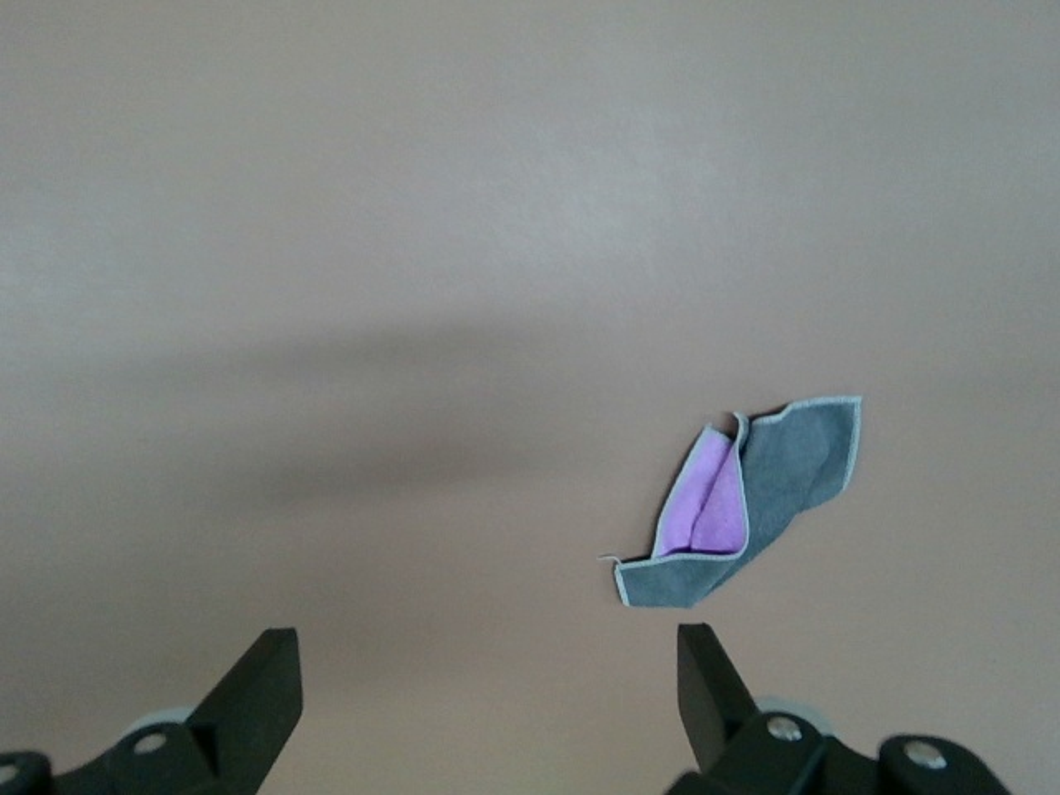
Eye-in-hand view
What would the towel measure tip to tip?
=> 27.6 cm
